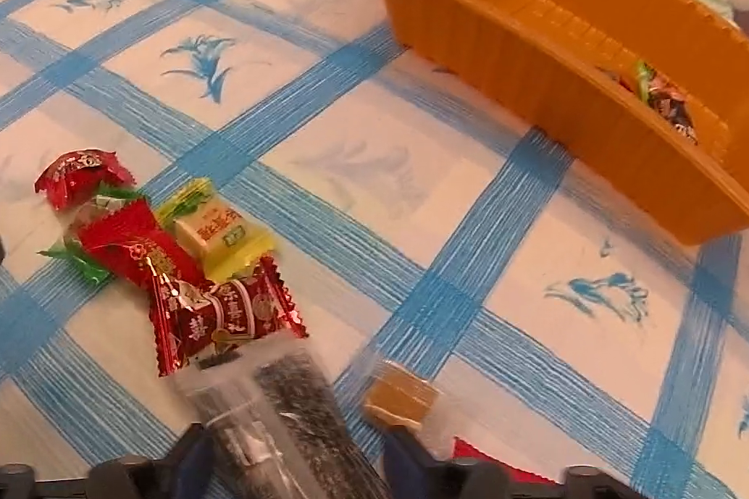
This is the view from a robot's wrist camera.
Q1. Based on the image, is the candy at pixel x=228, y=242 less than 6 cm across? Answer in JSON.
A1. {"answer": true}

Q2. The camera is staying still. Which way should the candy move so it's centred from side to side in the photo? Answer in JSON.
A2. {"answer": "right"}

